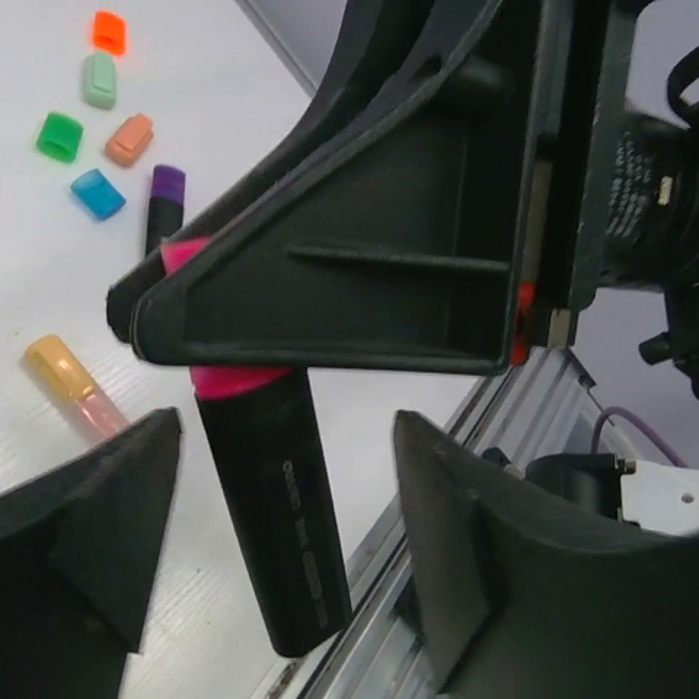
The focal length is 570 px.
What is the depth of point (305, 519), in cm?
13.2
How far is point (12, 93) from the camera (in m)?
0.409
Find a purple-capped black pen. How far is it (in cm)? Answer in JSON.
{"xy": [166, 195], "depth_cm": 43.1}
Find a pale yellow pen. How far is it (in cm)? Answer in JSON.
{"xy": [50, 357], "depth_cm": 34.0}
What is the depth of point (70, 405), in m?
0.345
